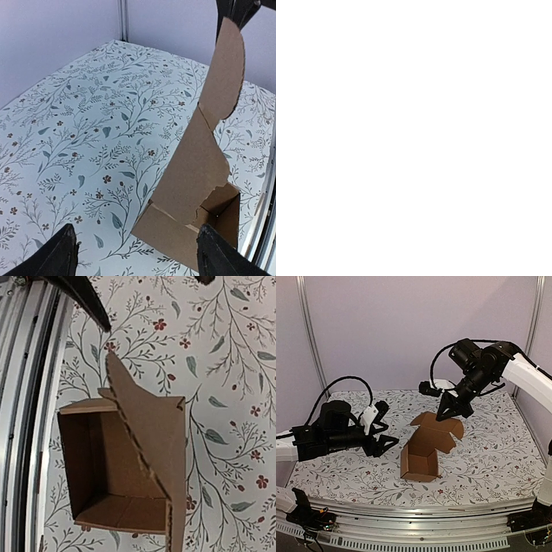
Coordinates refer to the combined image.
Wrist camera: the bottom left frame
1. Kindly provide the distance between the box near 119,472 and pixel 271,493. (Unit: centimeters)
About 19.8 centimeters, straight-line.
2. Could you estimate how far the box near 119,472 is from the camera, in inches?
11.4 inches or so.
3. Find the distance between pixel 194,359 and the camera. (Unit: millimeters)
About 393 millimeters from the camera.
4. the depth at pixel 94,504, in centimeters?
About 28.4 centimeters.
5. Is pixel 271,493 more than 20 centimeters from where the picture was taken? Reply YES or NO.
YES
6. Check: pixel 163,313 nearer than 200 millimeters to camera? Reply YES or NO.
NO
